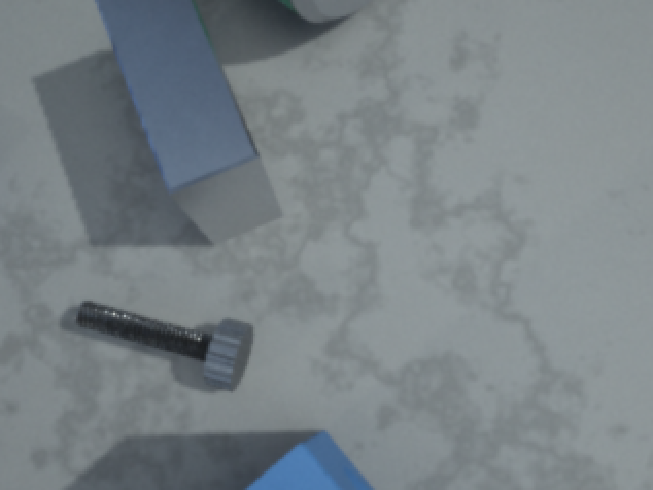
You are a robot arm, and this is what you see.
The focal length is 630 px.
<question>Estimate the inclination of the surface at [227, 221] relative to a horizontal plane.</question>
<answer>90°</answer>
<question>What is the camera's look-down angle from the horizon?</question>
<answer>75°</answer>
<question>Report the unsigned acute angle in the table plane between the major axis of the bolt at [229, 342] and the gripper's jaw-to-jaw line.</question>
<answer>15°</answer>
